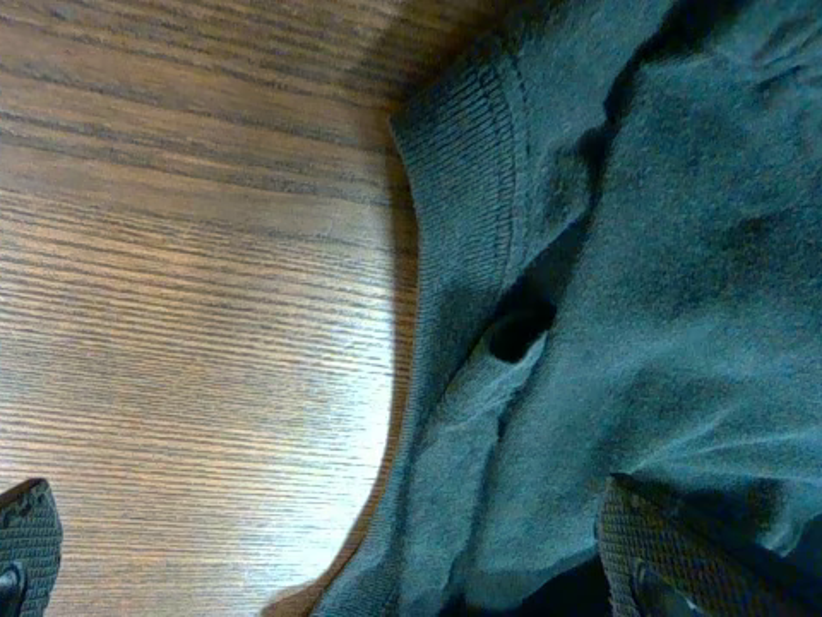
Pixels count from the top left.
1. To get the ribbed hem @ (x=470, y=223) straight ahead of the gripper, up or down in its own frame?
Move up.
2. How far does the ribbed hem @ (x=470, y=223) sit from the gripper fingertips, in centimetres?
I estimate 6.5 cm.
